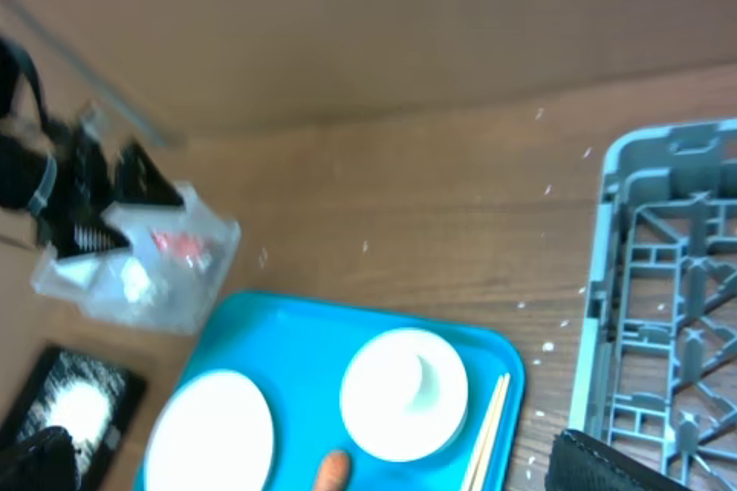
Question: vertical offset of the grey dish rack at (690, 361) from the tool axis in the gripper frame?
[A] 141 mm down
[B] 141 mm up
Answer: [A]

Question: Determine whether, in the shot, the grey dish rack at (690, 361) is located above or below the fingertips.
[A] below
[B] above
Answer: [B]

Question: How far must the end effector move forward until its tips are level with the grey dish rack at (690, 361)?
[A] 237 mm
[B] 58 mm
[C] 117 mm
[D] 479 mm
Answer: [A]

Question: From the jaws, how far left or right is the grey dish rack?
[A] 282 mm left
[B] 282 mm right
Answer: [B]

